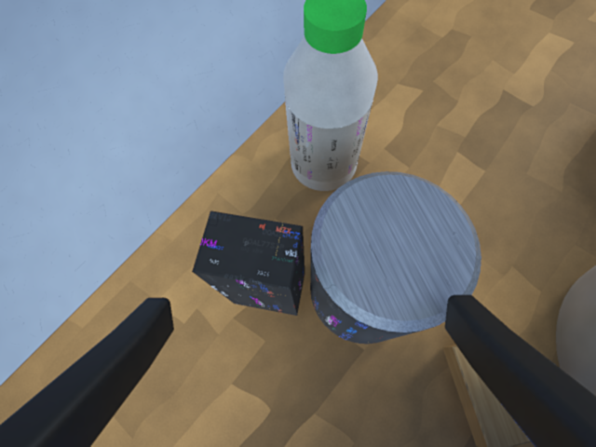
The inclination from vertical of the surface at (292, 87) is 28 deg.
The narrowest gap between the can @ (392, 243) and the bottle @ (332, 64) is 1.8 in.
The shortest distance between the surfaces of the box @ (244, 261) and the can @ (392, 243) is 0.2 in.
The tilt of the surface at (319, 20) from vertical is 89 deg.
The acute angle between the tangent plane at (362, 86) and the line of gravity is 28 deg.
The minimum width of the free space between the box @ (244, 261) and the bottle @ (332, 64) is 2.7 in.
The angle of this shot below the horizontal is 68 deg.
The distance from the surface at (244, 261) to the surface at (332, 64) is 4.3 in.
